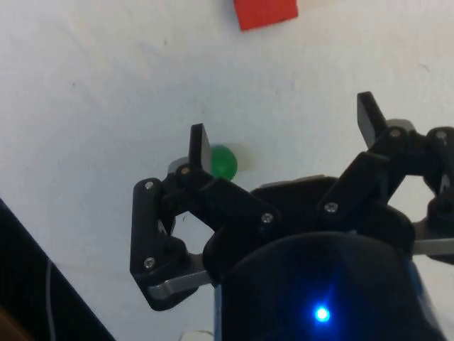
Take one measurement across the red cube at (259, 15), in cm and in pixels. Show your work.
True span: about 4.9 cm
Endpoints: (237, 15), (297, 15)
Apparent span = 297 - 237 = 60 px
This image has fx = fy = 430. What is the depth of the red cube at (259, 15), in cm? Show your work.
Distance = focal length * true span / apparent span = 430 * 4.9 / 60 = 35.1 cm
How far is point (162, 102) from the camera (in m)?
0.469
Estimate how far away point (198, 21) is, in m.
0.411
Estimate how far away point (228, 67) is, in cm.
43.9
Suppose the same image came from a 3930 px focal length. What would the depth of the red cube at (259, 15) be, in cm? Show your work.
Distance = focal length * true span / apparent span = 3930 * 4.9 / 60 = 320.9 cm
